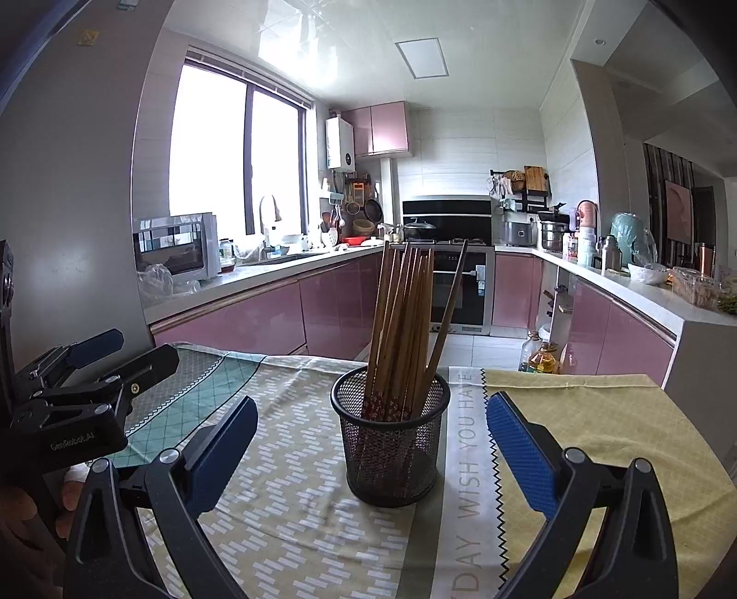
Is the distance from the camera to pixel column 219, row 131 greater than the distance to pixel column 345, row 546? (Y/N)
Y
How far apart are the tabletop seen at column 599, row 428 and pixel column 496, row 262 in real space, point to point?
approx. 2.15 metres
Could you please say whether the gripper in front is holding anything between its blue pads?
No, it isn't holding anything.
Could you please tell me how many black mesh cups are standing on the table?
There is one black mesh cup on the table.
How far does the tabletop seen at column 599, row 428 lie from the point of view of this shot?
approx. 0.23 metres
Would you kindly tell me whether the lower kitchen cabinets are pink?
Yes, they are pink.
